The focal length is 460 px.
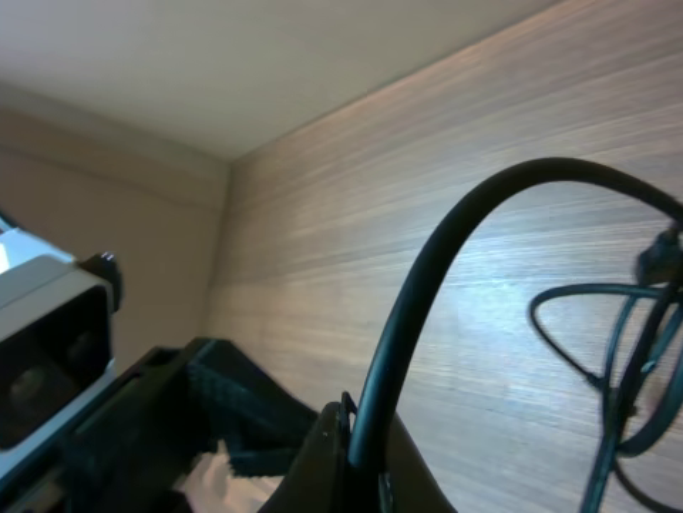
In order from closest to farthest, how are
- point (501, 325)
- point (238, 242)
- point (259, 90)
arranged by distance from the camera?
point (501, 325)
point (259, 90)
point (238, 242)

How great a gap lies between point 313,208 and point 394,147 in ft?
0.610

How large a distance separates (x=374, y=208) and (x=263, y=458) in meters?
0.446

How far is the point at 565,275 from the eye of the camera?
0.386 meters

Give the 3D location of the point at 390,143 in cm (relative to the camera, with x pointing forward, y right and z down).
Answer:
(61.1, 6.6, -15.0)

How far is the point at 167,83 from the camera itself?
724 millimetres

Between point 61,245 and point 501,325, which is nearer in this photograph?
point 501,325

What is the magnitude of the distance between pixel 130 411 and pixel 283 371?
0.554 metres

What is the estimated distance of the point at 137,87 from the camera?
74.9cm

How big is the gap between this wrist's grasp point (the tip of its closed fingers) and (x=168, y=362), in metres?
0.123

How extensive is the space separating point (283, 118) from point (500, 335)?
540 millimetres

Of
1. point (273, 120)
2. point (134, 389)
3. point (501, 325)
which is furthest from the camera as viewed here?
point (273, 120)

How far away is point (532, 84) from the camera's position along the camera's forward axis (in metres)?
0.449

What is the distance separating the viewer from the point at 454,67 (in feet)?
1.777

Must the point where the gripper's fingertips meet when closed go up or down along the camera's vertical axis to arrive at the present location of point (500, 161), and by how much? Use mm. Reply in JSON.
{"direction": "up", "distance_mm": 131}

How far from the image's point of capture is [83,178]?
869 mm

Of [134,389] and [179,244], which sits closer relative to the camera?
[134,389]

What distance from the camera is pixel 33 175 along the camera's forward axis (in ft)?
2.698

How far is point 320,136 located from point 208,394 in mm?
622

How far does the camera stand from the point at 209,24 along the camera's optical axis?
22.30 inches

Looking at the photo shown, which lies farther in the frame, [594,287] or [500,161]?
[500,161]

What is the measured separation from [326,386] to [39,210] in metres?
0.607

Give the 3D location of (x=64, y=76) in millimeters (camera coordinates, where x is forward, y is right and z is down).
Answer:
(744, -437, -285)

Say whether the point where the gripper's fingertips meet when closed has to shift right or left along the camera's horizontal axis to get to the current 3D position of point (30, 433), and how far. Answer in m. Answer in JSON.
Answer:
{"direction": "left", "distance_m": 0.103}

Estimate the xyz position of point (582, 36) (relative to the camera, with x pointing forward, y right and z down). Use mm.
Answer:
(414, 224, -204)

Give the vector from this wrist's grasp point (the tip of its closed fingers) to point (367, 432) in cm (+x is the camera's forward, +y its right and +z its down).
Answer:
(-2.4, 0.0, -0.7)

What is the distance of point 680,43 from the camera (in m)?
0.346
